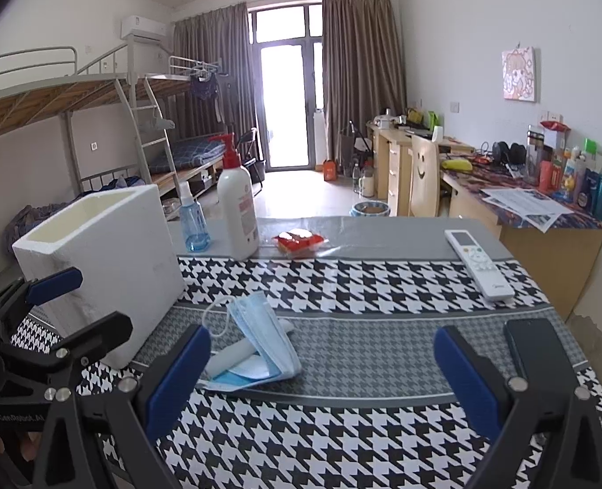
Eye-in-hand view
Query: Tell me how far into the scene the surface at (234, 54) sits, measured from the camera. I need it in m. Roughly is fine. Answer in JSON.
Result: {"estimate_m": 2.94}
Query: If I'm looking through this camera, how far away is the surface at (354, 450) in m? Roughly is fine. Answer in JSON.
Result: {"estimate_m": 0.16}
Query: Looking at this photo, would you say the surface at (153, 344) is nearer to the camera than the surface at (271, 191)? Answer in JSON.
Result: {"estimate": true}
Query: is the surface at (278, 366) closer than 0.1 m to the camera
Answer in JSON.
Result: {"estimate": false}
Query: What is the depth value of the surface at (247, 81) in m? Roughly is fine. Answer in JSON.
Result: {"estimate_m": 3.11}
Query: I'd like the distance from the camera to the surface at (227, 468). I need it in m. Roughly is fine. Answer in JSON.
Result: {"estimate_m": 0.15}
